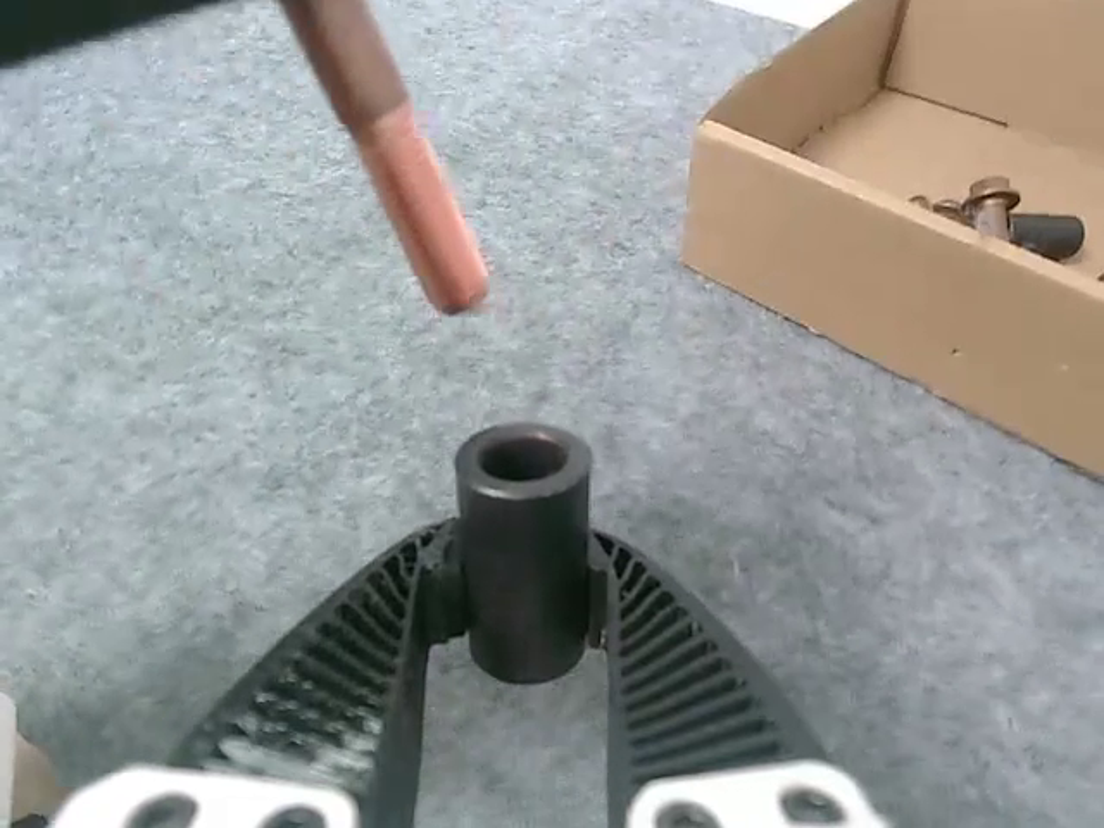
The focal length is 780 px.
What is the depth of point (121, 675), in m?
0.238
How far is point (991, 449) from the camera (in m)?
0.278
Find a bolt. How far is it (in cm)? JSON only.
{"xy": [994, 199], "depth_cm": 30.9}
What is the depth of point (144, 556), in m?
0.262
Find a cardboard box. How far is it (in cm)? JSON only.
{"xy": [906, 99], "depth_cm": 40.8}
